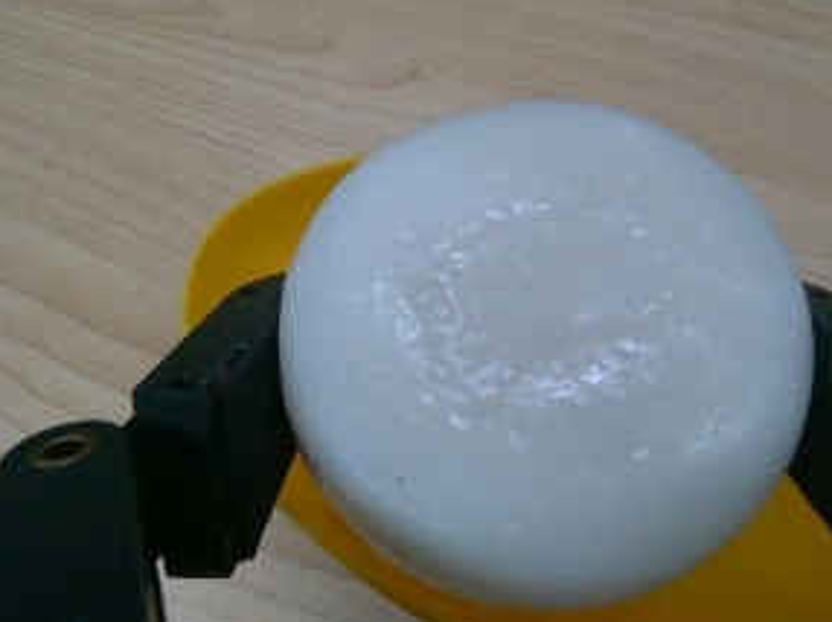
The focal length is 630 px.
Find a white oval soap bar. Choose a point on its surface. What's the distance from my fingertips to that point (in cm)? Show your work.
Where the fingertips would meet: at (523, 327), depth ≈ 11.2 cm
White oval soap bar: at (548, 332), depth ≈ 7.1 cm
Forward = object depth - fingertip depth = 7.1 - 11.2 = -4.1 cm
Right of the fingertips ≈ 0.0 cm
Down from the fingertips ≈ -0.2 cm
Total distance = sqrt(forward^2 + right^2 + down^2) = sqrt((-4.1)^2 + 0.0^2 + (-0.2)^2) = 4.1 cm
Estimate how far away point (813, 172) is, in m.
0.178
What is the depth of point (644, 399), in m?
0.069
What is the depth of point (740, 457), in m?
0.068
